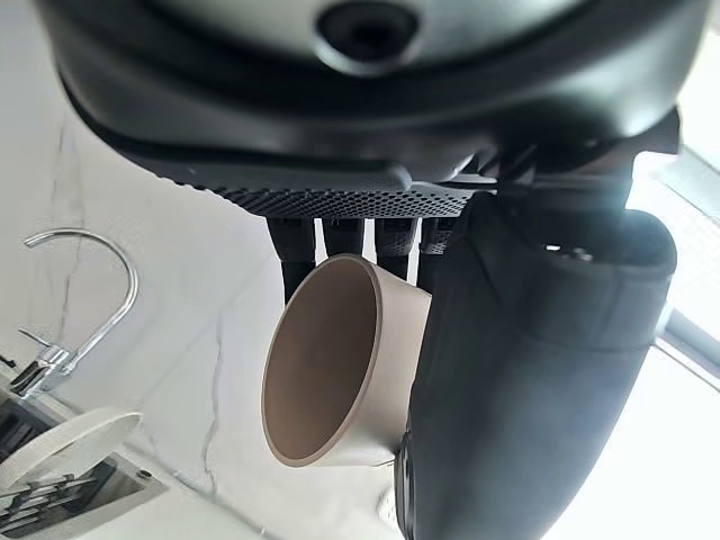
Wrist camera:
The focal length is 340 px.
Input: Relative to the camera, is pixel [313, 515] farther off than pixel [386, 69]?
Output: Yep.
Input: For pixel [474, 350] and pixel [128, 458], which is farther from the camera?
Output: Pixel [128, 458].
Input: What distance is there between pixel [128, 458] and pixel [474, 350] in centimetres?
Output: Approximately 67.9cm.
